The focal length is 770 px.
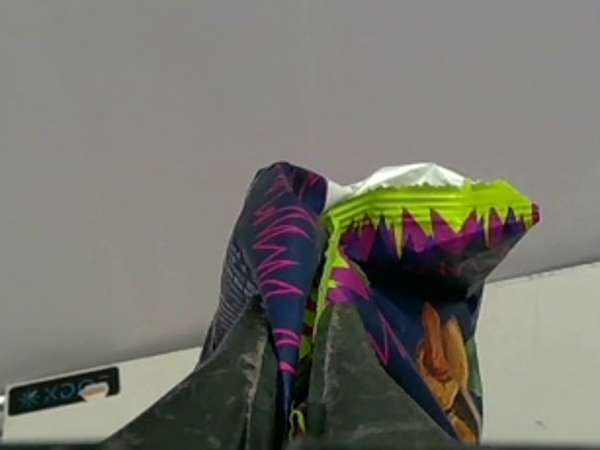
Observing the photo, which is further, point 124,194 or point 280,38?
point 124,194

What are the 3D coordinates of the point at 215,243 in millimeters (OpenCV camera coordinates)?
(-77, 17, 719)

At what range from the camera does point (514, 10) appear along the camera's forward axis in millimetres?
603

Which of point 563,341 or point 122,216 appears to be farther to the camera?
point 563,341

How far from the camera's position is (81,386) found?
0.789m

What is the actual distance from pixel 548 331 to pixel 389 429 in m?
0.762

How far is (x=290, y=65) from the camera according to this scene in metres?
0.599

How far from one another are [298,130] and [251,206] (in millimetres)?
493

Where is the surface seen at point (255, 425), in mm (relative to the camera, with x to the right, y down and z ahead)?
(-5, 23, 87)

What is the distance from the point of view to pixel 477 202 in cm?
18.2

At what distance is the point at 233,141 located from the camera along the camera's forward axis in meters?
0.641

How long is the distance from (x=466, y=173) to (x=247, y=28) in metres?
0.266

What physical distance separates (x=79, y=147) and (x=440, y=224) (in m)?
0.486

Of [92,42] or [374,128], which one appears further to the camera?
[374,128]

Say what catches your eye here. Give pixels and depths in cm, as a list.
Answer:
- snack bag (411, 247): 17.5 cm

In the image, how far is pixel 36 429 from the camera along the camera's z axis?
0.758 metres

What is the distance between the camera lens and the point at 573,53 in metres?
0.645

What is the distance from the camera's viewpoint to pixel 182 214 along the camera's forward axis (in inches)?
27.04
